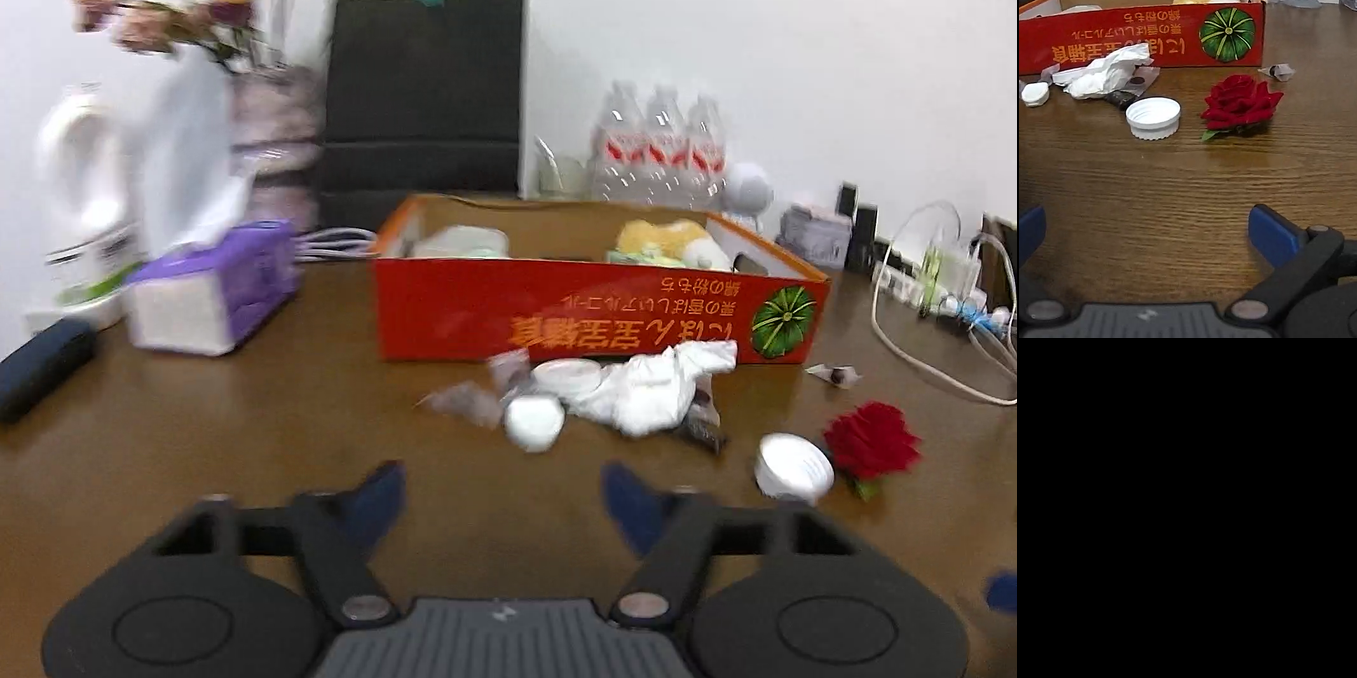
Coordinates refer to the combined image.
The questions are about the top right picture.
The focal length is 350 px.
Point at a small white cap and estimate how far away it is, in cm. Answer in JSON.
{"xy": [1035, 95], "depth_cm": 33.1}
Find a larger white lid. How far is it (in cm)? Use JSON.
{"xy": [1153, 118], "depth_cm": 25.6}
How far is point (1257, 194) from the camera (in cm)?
19.7
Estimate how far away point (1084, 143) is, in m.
0.265
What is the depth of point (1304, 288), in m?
0.064
